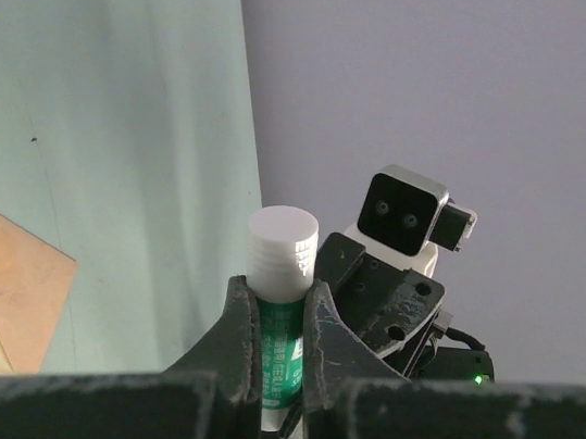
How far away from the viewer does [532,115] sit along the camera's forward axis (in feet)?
2.38

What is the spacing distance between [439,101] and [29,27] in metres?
0.60

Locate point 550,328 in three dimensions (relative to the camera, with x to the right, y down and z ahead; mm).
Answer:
(407, 173, 729)

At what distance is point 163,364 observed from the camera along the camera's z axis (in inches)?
20.90

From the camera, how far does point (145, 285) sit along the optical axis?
51.4 cm

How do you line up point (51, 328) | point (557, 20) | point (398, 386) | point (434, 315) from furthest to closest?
point (557, 20) > point (51, 328) > point (434, 315) > point (398, 386)

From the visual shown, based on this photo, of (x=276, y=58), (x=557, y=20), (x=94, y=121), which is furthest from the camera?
(x=276, y=58)

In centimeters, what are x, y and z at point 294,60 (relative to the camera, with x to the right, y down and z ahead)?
(0.2, -29.1, 86.5)

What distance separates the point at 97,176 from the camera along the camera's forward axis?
463 mm

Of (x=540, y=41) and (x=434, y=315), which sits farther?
(x=540, y=41)

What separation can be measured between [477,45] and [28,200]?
0.68 m

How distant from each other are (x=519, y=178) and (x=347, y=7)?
41.2 centimetres

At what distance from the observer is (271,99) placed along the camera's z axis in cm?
88.4

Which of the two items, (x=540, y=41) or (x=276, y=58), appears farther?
(x=276, y=58)

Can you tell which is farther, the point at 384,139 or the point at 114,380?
the point at 384,139

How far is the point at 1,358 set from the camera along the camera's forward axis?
351 millimetres

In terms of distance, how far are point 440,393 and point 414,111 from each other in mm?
806

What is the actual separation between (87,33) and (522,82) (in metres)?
0.62

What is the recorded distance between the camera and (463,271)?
2.538 ft

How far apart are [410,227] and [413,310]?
60mm

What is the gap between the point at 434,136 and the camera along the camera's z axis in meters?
0.78

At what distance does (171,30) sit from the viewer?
0.61 m

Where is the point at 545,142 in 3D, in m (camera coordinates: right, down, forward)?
(0.388, -0.118, 0.720)
